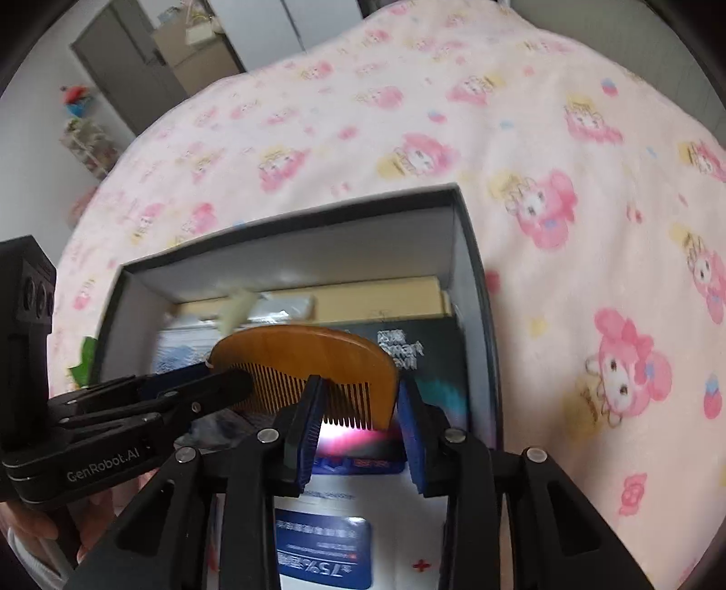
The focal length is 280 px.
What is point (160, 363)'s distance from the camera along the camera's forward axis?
8.57 inches

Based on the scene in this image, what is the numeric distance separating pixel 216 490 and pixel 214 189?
0.420 m

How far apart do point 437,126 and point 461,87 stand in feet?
0.352

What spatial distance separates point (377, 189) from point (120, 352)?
30.9cm

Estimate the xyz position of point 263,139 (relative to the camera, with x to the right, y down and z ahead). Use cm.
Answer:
(-16.1, -29.0, 39.1)

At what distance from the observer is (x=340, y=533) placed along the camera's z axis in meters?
0.108

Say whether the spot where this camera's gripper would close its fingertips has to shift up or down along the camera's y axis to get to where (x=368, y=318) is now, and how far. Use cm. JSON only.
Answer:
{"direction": "up", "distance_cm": 3.1}

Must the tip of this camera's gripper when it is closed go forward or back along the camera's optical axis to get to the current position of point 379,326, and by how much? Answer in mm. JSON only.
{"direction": "forward", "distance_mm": 48}

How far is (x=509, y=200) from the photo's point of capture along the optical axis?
211 mm

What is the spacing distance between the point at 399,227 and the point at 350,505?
155mm

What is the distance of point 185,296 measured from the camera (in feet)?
0.793

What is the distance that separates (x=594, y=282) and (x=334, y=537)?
232 mm

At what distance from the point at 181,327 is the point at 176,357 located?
0.031m

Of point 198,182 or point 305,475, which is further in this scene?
point 198,182

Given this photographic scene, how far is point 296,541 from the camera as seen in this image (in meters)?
0.109

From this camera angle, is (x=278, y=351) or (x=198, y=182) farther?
(x=198, y=182)

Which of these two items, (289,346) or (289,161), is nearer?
(289,346)

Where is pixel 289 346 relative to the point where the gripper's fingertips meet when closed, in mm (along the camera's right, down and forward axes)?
(-34, -20, 0)

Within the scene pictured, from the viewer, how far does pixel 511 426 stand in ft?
0.497

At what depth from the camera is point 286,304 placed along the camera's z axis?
0.706 ft

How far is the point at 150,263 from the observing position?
0.624 ft

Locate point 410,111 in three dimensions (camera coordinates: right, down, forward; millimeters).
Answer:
(74, -284, 321)

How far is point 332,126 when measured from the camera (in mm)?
349

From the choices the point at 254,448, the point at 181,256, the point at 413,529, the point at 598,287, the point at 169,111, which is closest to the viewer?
the point at 254,448

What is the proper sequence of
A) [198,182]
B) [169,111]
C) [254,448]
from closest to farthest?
[254,448] → [198,182] → [169,111]

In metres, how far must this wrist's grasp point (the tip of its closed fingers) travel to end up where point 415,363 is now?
0.047

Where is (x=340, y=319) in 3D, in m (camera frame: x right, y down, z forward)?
(-0.013, 0.007, 0.200)
